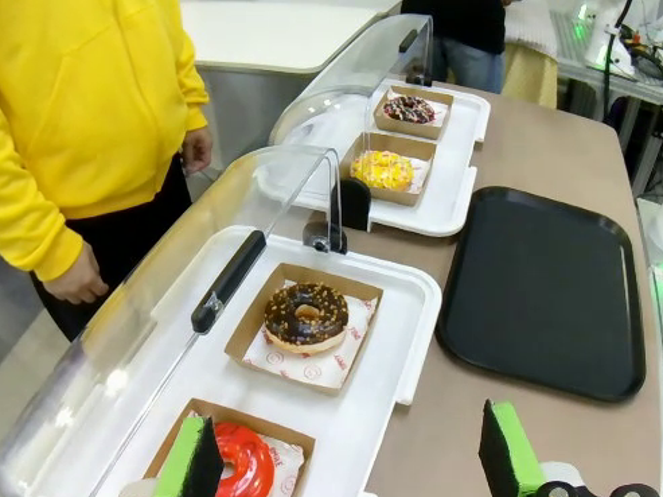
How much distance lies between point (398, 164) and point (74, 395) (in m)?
0.543

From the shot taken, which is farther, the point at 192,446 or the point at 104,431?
the point at 104,431

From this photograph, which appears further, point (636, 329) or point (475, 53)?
point (475, 53)

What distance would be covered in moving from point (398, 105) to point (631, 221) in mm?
460

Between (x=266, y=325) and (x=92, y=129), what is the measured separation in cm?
36.5

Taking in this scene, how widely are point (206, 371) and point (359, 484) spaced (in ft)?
0.670

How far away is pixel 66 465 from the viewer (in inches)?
13.93

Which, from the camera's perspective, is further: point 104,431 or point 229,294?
point 104,431

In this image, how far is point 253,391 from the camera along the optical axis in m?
0.483

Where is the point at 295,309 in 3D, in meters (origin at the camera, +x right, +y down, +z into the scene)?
(-0.040, 0.066, 0.529)

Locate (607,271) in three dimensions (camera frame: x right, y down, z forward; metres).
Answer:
(0.393, 0.028, 0.618)

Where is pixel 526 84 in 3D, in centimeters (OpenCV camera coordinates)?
(56.4, -47.7, 128.3)

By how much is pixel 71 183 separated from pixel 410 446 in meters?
0.566

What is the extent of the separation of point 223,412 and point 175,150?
0.495 meters

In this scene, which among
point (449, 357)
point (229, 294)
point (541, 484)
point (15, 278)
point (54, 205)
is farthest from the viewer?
point (15, 278)

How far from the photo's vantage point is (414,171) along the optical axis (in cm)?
76.0

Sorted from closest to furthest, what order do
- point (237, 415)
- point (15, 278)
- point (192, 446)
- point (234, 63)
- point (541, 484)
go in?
point (541, 484), point (192, 446), point (237, 415), point (234, 63), point (15, 278)

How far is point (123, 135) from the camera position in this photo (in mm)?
641

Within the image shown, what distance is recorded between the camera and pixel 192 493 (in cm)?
10.8

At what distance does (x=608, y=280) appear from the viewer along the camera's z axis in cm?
60.5

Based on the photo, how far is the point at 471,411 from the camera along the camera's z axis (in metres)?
0.466

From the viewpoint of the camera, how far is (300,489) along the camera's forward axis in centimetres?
39.9

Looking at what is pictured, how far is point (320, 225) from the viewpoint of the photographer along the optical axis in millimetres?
631
